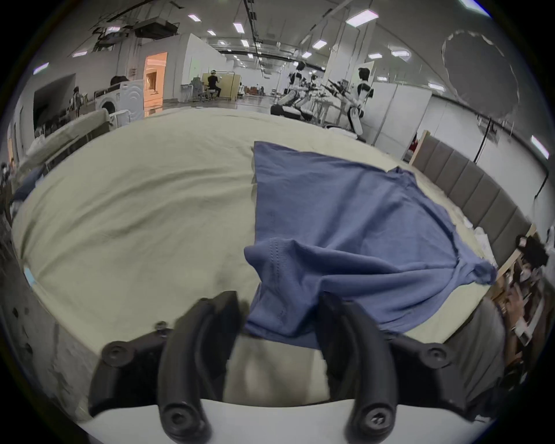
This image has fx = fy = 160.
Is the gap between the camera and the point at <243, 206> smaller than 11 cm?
No.
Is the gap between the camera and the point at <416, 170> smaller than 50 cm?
No.
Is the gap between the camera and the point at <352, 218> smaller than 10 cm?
No.
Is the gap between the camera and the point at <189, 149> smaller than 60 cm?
Yes.
